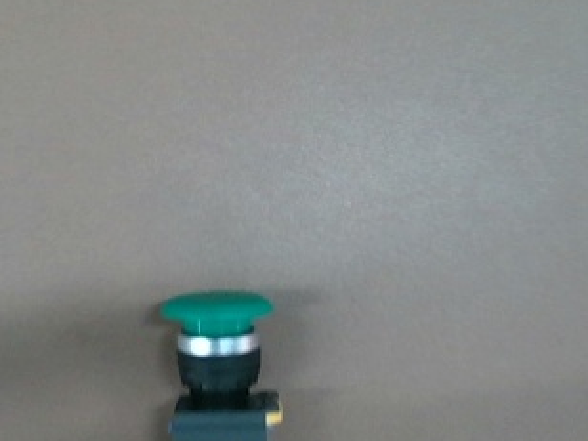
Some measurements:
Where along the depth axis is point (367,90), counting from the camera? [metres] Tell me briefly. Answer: Around 0.285 m.
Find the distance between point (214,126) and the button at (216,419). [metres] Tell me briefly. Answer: They're about 0.108 m apart.
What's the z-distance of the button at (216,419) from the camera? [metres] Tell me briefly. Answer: Depth: 0.249 m.
